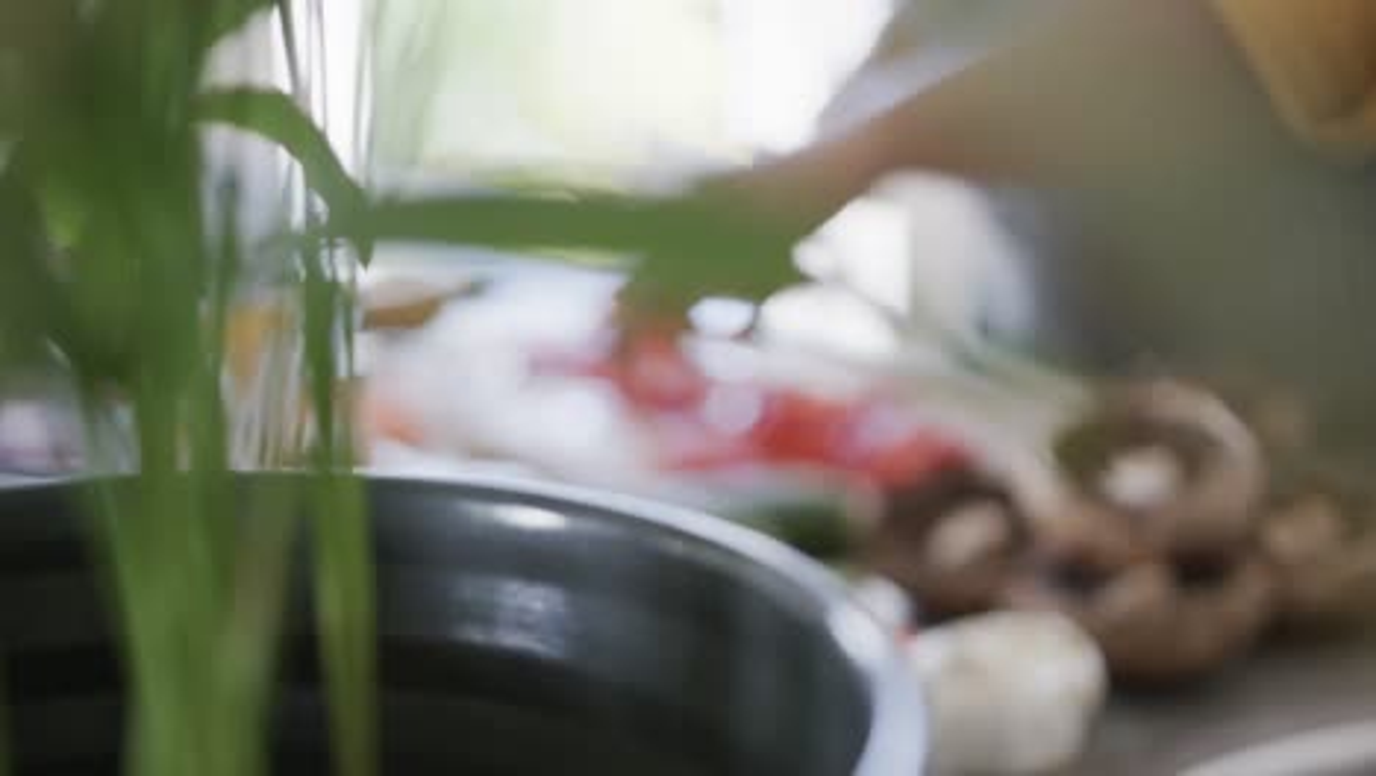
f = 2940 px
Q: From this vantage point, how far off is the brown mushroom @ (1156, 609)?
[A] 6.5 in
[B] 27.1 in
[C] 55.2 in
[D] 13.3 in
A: B
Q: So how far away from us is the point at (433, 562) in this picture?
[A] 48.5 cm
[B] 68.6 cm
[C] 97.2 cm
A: A
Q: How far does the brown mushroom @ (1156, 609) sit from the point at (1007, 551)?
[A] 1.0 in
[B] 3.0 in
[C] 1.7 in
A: C
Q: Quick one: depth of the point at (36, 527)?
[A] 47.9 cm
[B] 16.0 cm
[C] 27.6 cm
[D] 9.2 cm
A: A
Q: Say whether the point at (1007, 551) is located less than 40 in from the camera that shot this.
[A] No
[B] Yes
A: B
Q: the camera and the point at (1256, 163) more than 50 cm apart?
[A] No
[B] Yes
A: B
